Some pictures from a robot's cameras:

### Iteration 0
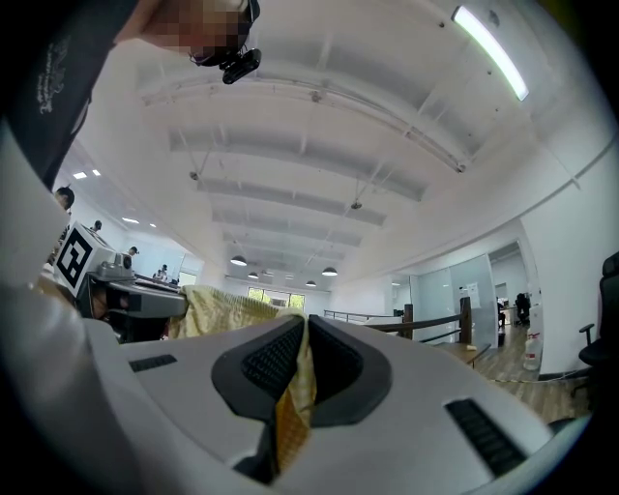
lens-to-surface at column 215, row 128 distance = 1.96 m
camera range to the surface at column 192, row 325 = 0.13 m
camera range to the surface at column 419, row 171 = 2.36 m

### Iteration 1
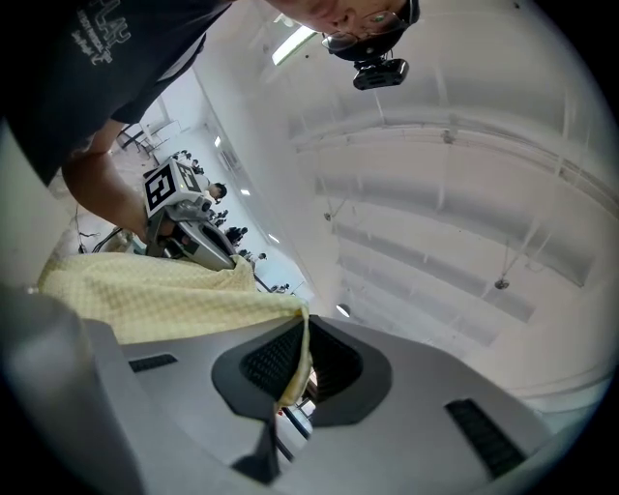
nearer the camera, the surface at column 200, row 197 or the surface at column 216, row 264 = the surface at column 216, row 264
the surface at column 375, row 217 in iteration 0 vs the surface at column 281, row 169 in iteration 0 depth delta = 1.11 m
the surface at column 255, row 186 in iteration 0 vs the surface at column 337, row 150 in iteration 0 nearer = the surface at column 337, row 150 in iteration 0
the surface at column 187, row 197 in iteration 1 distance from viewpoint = 0.20 m
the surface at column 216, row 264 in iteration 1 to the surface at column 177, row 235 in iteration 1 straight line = 0.08 m
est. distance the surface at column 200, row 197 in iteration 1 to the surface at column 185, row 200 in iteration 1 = 0.03 m
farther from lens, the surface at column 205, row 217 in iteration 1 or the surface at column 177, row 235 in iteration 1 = the surface at column 205, row 217 in iteration 1
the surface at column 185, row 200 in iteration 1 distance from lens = 0.19 m
